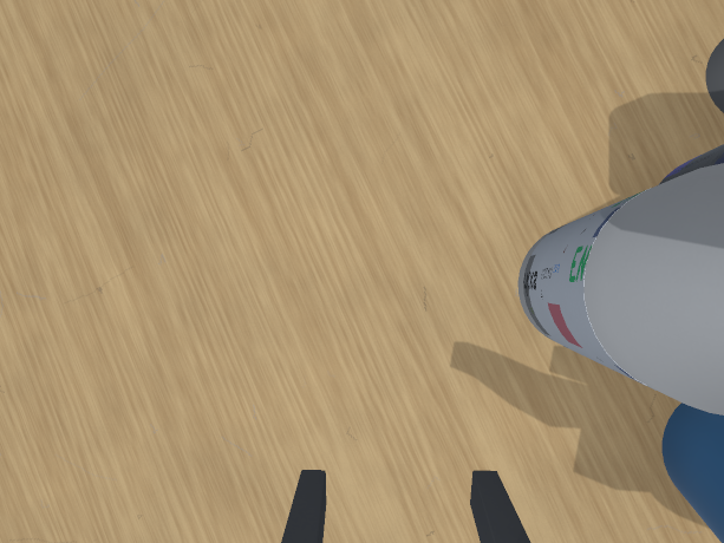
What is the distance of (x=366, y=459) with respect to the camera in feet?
0.83

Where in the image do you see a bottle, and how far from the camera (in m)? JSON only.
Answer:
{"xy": [649, 287], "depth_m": 0.110}

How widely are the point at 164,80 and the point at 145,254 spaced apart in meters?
0.09

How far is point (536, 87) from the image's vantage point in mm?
245

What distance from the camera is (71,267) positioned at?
275 mm

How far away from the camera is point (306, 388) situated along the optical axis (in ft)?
0.84

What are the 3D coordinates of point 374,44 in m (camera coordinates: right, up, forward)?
(0.006, 0.113, 0.256)

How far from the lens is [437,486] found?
0.25 meters

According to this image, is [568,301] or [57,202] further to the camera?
[57,202]

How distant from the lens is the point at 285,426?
0.26 m

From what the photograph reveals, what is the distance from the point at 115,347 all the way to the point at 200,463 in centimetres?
7.5

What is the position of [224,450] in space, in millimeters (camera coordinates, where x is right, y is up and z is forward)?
(-70, -91, 262)

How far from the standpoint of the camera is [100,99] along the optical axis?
0.28 m

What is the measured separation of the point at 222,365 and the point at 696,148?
249mm

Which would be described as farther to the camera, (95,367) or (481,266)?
(95,367)

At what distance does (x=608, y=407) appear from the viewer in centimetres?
23.8
